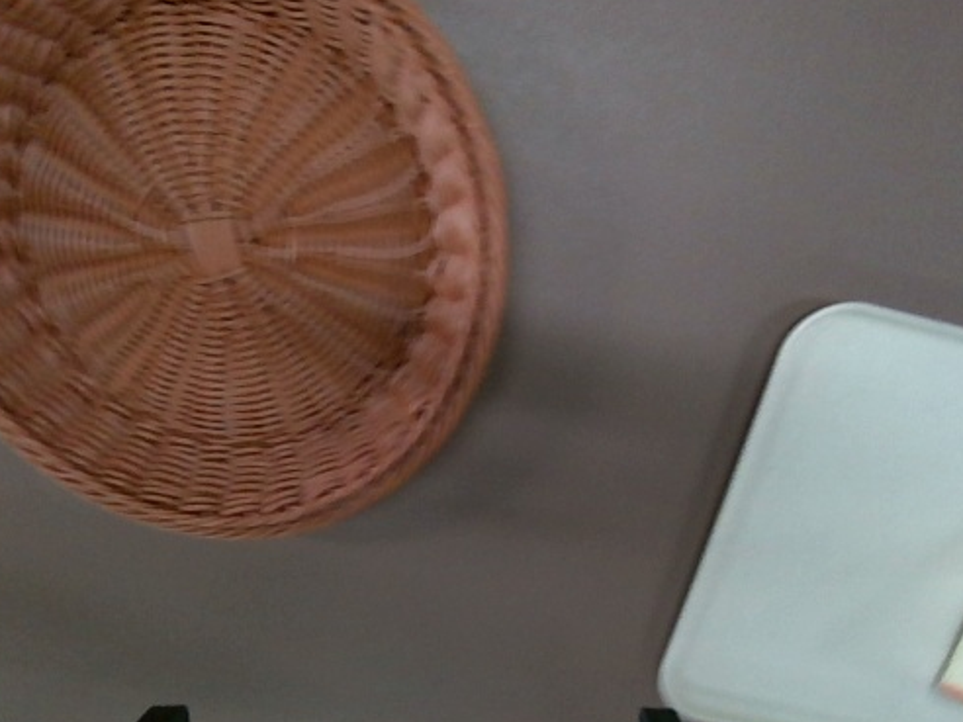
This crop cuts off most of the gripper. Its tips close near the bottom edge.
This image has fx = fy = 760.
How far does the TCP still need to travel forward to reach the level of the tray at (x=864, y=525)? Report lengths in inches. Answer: 10.5 in
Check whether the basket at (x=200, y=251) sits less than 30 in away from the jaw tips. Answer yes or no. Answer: yes
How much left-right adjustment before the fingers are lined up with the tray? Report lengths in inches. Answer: 9.2 in right
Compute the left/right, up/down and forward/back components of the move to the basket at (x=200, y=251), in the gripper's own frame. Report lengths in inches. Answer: 5.0 in left, then 5.0 in up, then 9.8 in forward
